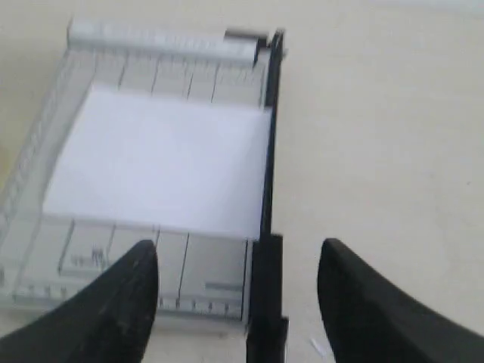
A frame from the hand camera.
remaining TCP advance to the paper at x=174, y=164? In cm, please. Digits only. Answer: 17
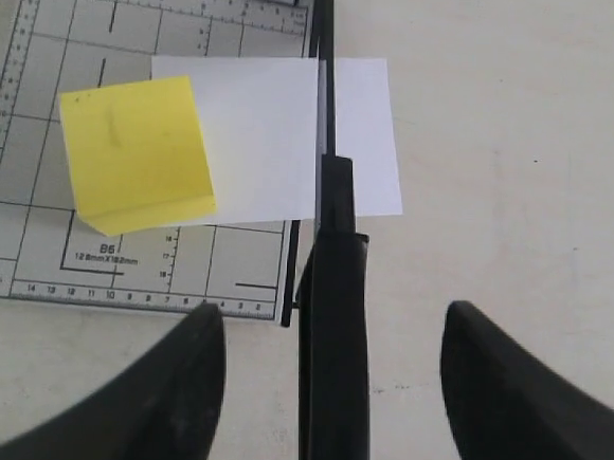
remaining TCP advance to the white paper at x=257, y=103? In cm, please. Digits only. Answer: 23
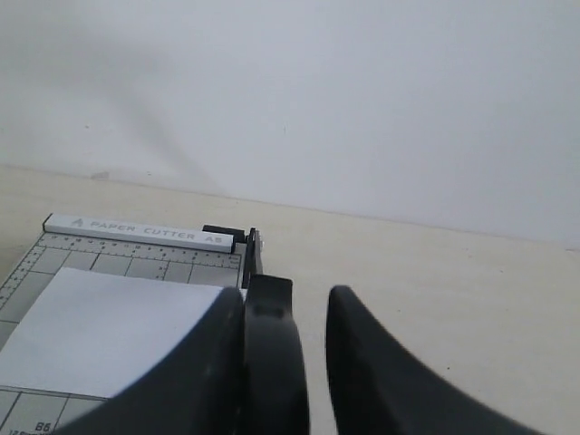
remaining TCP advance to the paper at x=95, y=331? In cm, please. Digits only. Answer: 16
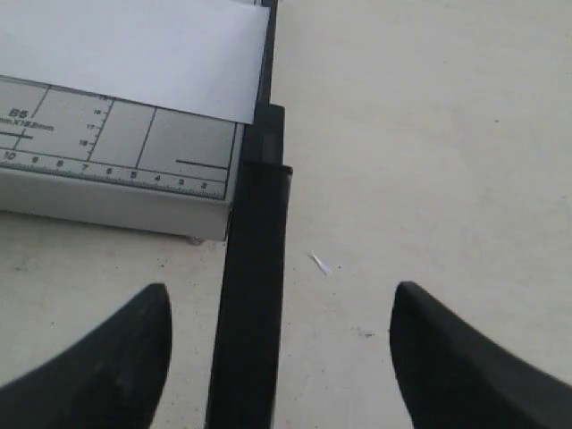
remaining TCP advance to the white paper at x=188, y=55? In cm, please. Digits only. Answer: 16
